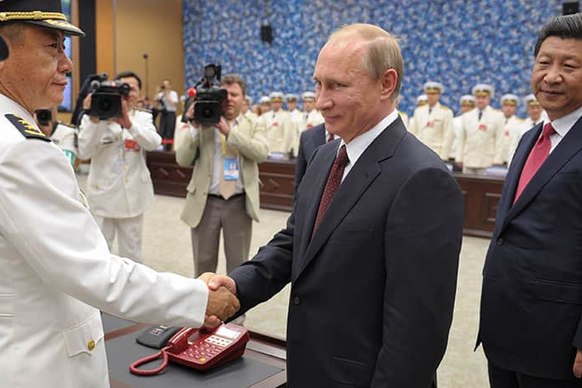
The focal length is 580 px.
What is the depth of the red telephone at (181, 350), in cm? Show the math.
Edge pixels: (130, 364), (244, 351)
Actual size parallel to the image plane ≈ 33.8 cm
Apparent size = sqrt((244 - 130)^2 + (364 - 351)^2) = 115 px
Depth = focal length * actual size / apparent size = 580 * 33.8 / 115 = 170.5 cm
